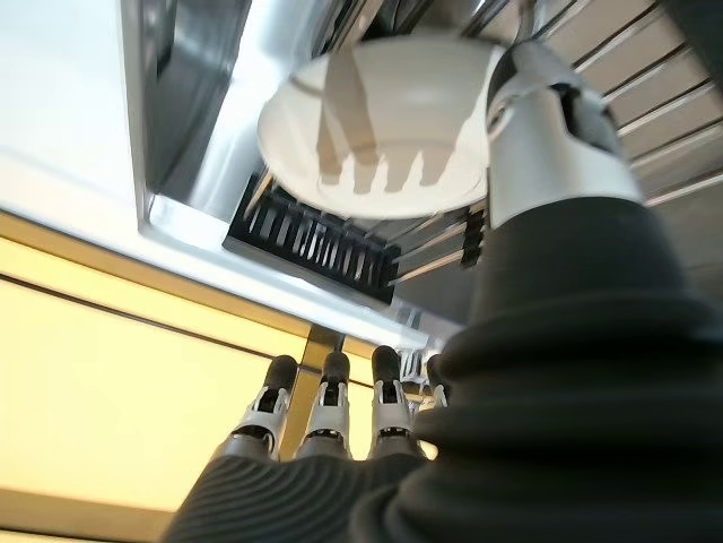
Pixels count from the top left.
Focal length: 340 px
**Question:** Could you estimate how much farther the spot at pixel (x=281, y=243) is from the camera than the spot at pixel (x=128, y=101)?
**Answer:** Approximately 170 mm.

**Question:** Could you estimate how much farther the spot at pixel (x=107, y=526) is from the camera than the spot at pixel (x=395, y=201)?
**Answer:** Approximately 124 mm.

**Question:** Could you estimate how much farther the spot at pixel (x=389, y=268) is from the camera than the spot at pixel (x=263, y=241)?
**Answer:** Approximately 62 mm.

